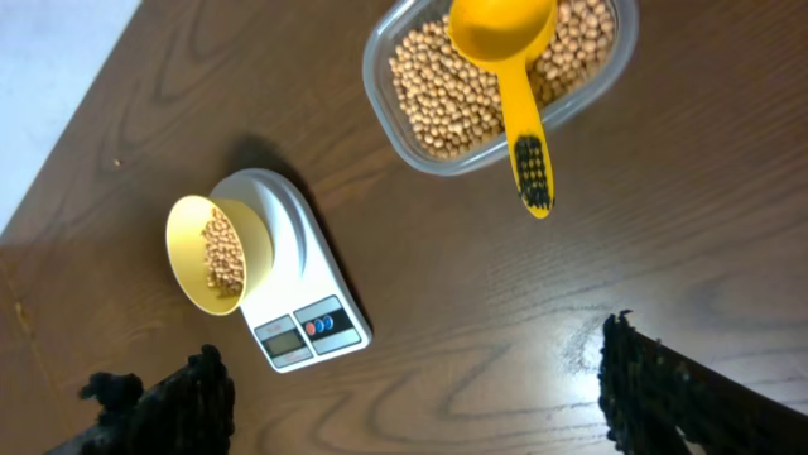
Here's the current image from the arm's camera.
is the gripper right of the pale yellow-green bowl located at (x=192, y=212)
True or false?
true
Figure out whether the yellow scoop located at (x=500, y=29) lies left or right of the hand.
right
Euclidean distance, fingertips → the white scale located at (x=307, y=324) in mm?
359
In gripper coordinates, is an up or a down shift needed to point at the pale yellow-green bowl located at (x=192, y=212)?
down
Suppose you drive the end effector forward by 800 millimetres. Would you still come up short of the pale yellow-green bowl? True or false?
false
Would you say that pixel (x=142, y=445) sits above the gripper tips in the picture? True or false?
false
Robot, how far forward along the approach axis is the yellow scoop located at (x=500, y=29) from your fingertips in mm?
216
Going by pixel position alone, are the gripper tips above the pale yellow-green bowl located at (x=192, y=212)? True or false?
false
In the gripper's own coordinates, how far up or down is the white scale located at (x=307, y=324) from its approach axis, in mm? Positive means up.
-204
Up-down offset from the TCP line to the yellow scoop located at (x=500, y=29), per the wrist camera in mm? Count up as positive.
77
